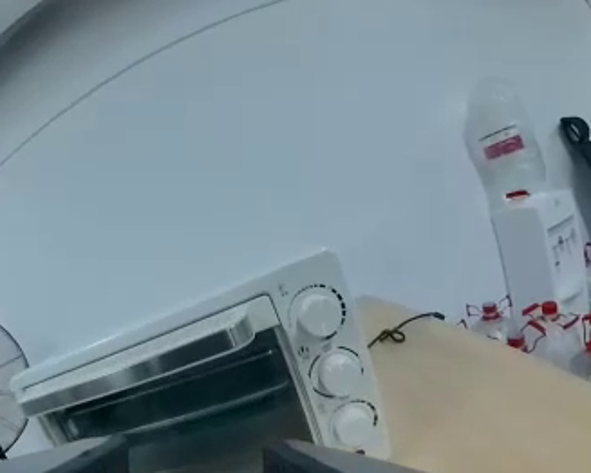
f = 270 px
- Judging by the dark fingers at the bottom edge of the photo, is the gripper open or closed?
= Open
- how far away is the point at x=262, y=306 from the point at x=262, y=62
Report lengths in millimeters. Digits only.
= 1302
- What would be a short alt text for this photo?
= Tilted view of a white countertop oven
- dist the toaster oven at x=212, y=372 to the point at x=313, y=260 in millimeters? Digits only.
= 164
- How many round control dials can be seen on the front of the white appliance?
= There are three round dials on its front.
